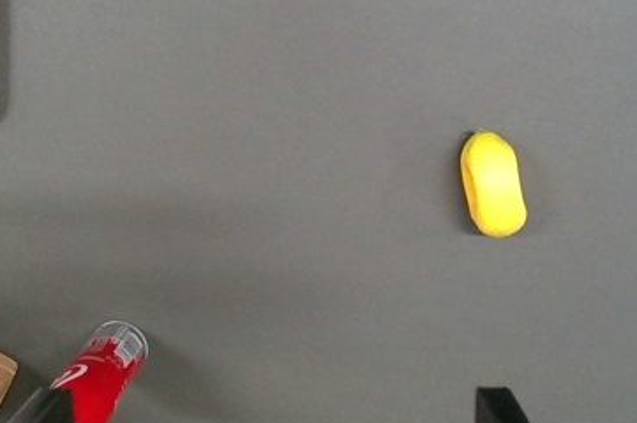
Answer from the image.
- I need the coke bottle at <99, 379> at the lemon at <493, 184>. Do I move it left or right in the picture?
- Right
- Is the lemon at <493, 184> narrow enough to fit between the fingers when they open to 90 mm?
- Yes
- The lemon at <493, 184> won't move. To reach it, does the coke bottle at <99, 379> go up or down in the image?
- Up
